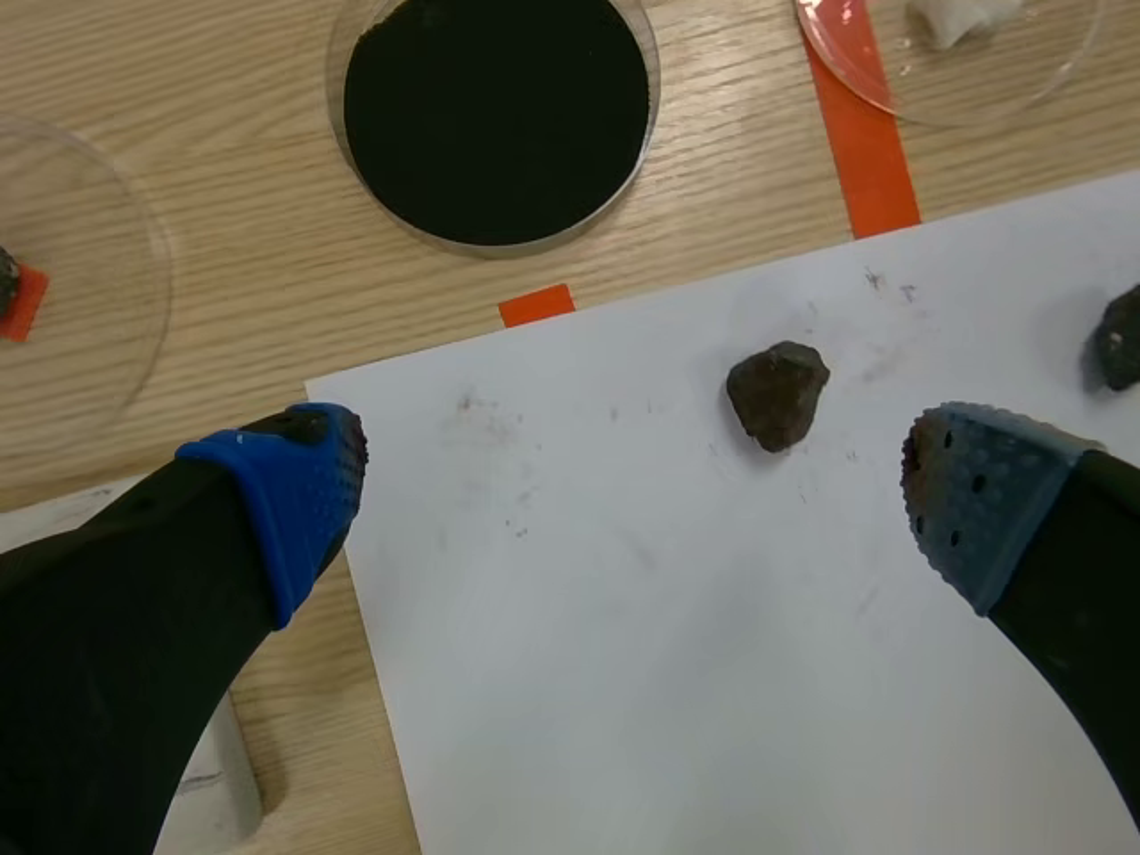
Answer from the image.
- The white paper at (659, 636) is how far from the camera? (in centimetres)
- The white paper at (659, 636) sits about 19.5 cm away.
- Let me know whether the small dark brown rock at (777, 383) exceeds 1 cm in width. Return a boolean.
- True
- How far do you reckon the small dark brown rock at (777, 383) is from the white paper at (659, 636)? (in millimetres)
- They're about 77 mm apart.
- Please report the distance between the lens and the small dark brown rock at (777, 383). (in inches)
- 7.1 in or so.
